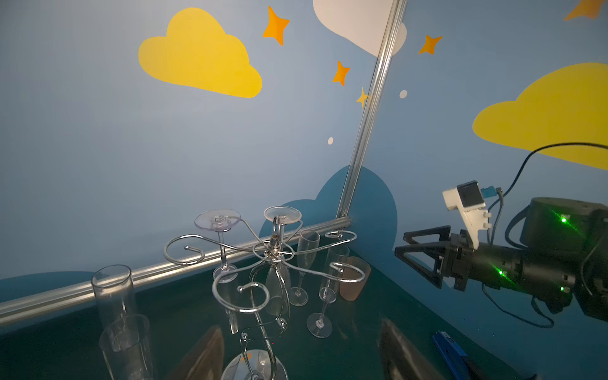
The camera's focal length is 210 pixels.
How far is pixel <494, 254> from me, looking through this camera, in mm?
Looks like 305 mm.
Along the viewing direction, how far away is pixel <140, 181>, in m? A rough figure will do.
The depth is 0.47 m.
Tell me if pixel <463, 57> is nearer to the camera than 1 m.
Yes.
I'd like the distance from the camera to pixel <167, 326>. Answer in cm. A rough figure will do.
Its depth is about 50 cm.
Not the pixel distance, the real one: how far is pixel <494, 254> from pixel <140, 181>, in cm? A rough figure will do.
It comes to 66 cm.
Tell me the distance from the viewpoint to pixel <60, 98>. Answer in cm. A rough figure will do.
It's 35 cm away.
